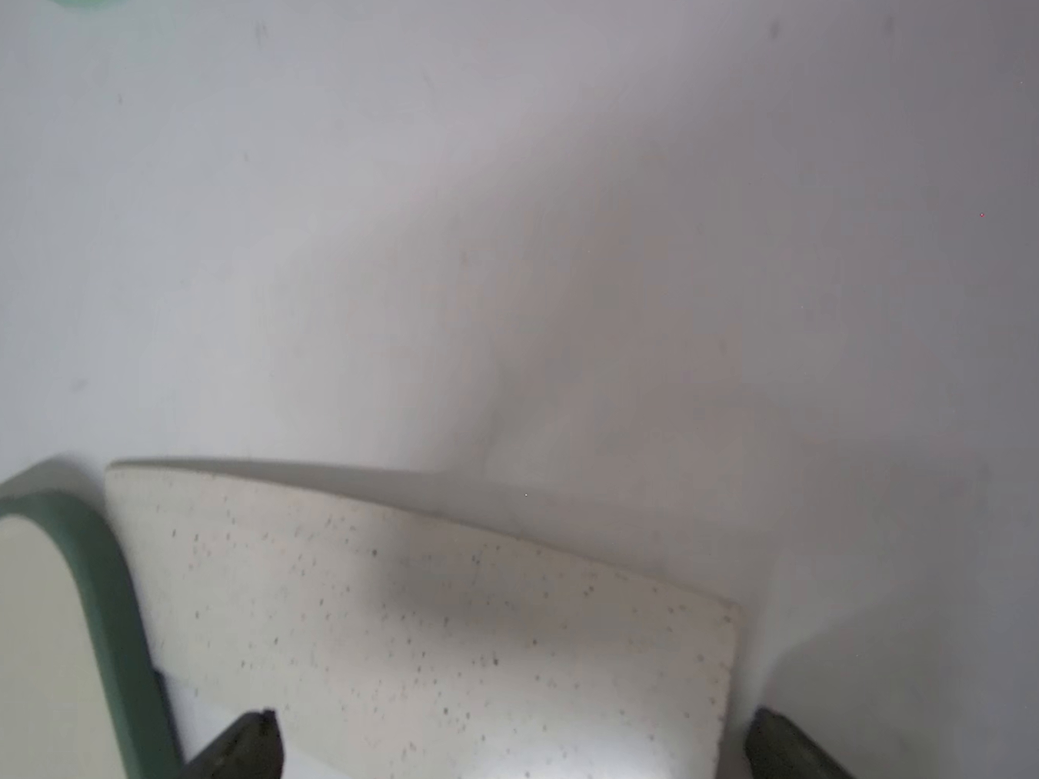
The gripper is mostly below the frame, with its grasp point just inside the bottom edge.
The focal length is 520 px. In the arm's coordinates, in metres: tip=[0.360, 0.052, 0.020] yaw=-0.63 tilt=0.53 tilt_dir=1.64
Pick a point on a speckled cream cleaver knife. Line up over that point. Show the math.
Speckled cream cleaver knife: at (436, 667)
Going straight down, the gripper lands at: (527, 695)
Error right in the image ≈ -0.023 m
Error up in the image ≈ 0.002 m
Image right, in the arm's axes = (cos(yaw), sin(yaw)) = (cos(-0.63), sin(-0.63)) = (0.808, -0.589)
Image up, in the arm's axes = (-sin(yaw), cos(yaw)) = (0.589, 0.808)
Move = error right × image right + error up × image up = -0.023 × (0.808, -0.589) + 0.002 × (0.589, 0.808) = (-0.017, 0.015) m
Target = tip + move = (0.360, 0.052) + (-0.017, 0.015) = (0.343, 0.067) m
Distance to move = √((-0.017)² + 0.015²) = 0.023 m
Already lined up (within 0.02 m)? 0.023 ≥ 0.02, so no
